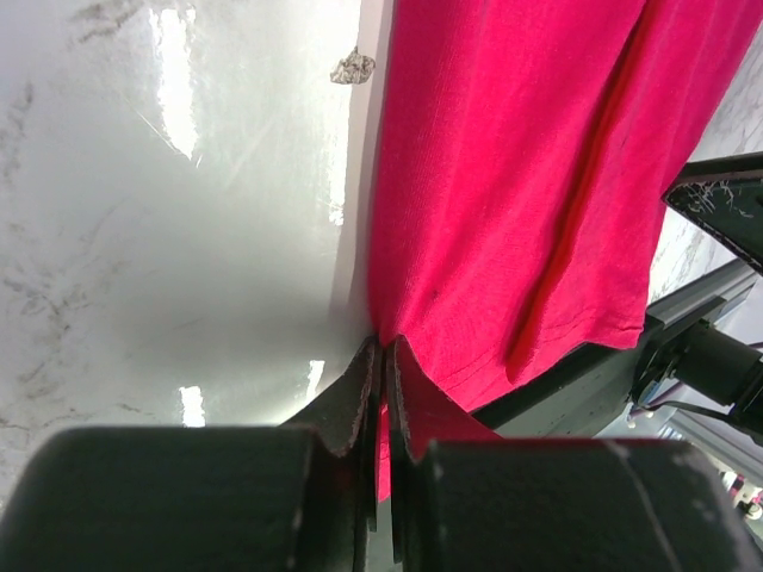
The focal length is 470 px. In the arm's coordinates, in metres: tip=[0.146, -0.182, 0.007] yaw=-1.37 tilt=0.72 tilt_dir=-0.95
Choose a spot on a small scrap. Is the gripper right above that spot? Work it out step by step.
Small scrap: pixel (353, 67)
Going straight down, the gripper lands at: (379, 342)
Error right in the image ≈ -0.007 m
Error up in the image ≈ 0.083 m
Image right, in the arm's axes = (cos(yaw), sin(yaw)) = (cos(-1.37), sin(-1.37)) = (0.199, -0.980)
Image up, in the arm's axes = (-sin(yaw), cos(yaw)) = (0.980, 0.199)
Move = error right * image right + error up * image up = -0.007 * (0.199, -0.980) + 0.083 * (0.980, 0.199) = (0.080, 0.023) m
Goal = tip + move = (0.146, -0.182) + (0.080, 0.023) = (0.226, -0.159) m
Length of the move = sqrt(0.080^2 + 0.023^2) = 0.083 m
Lined up (within 0.02 m)? 0.083 >= 0.02, so no
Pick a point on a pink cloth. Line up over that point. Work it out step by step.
Pink cloth: pixel (501, 179)
Going straight down, the gripper lands at: (379, 342)
Error right in the image ≈ 0.045 m
Error up in the image ≈ 0.045 m
Image right, in the arm's axes = (cos(yaw), sin(yaw)) = (cos(-1.37), sin(-1.37)) = (0.199, -0.980)
Image up, in the arm's axes = (-sin(yaw), cos(yaw)) = (0.980, 0.199)
Move = error right * image right + error up * image up = 0.045 * (0.199, -0.980) + 0.045 * (0.980, 0.199) = (0.053, -0.035) m
Goal = tip + move = (0.146, -0.182) + (0.053, -0.035) = (0.199, -0.217) m
Length of the move = sqrt(0.053^2 + (-0.035)^2) = 0.064 m
Lined up already (within 0.02 m)? 0.064 >= 0.02, so no
